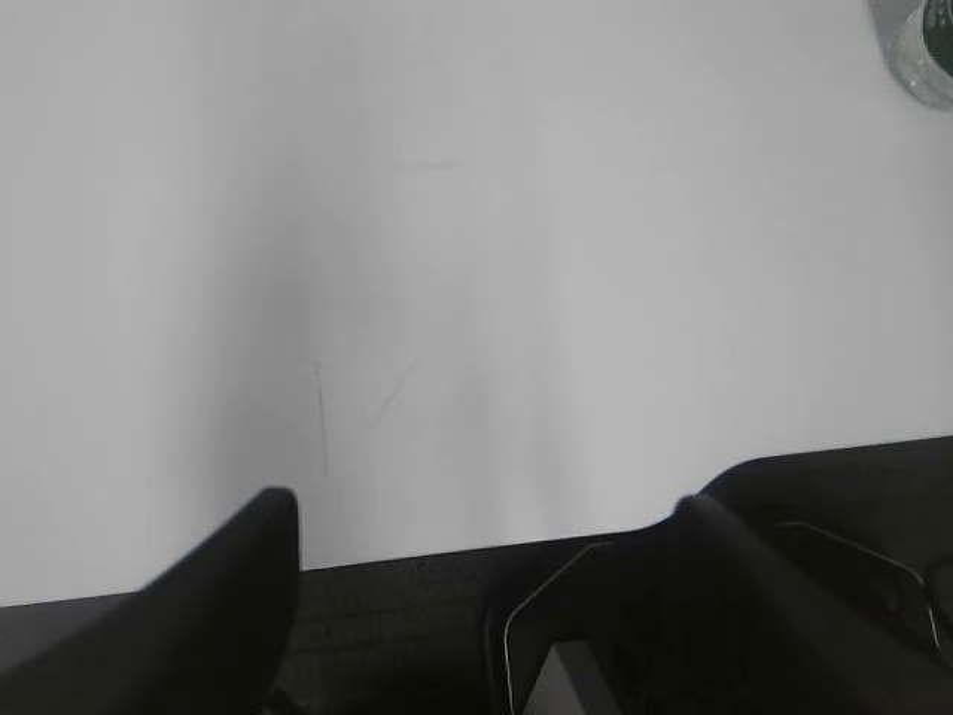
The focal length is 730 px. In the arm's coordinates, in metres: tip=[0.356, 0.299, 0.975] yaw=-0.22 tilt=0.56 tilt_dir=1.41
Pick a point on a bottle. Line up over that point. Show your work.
Bottle: at (920, 52)
Spot straight below the gripper: (499, 494)
Offset right in the picture: about 0.199 m
Offset up in the picture: about 0.209 m
Picture right, in the arm's axes = (cos(yaw), sin(yaw)) = (cos(-0.22), sin(-0.22)) = (0.976, -0.218)
Picture up, in the arm's axes = (-sin(yaw), cos(yaw)) = (0.218, 0.976)
Move = offset right * picture right + offset up * picture up = 0.199 * (0.976, -0.218) + 0.209 * (0.218, 0.976) = (0.240, 0.161) m
New position = tip + move = (0.356, 0.299) + (0.240, 0.161) = (0.596, 0.460) m
Length of the move = sqrt(0.240^2 + 0.161^2) = 0.289 m
Lined up to begin with (within 0.02 m)? 0.289 >= 0.02, so no
